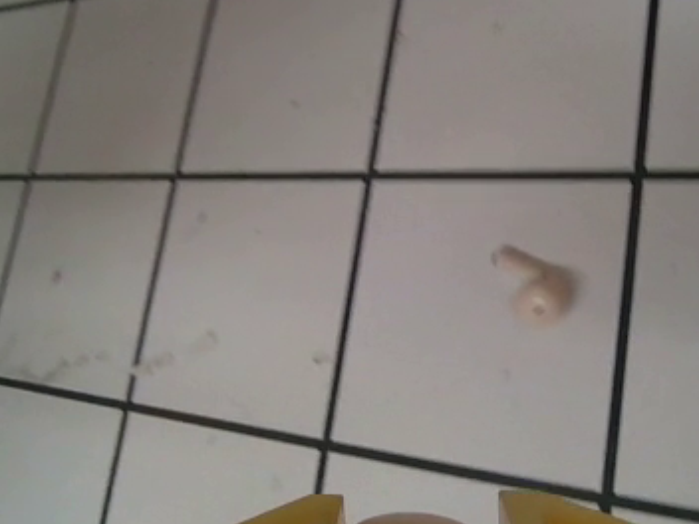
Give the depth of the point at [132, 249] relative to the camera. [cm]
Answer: 35.4 centimeters
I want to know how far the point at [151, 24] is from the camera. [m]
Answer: 0.383 meters
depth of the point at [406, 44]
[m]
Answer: 0.302 meters
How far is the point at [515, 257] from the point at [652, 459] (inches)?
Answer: 3.0 inches
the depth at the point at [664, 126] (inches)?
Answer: 9.5 inches
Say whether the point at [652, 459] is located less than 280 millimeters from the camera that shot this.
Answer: yep
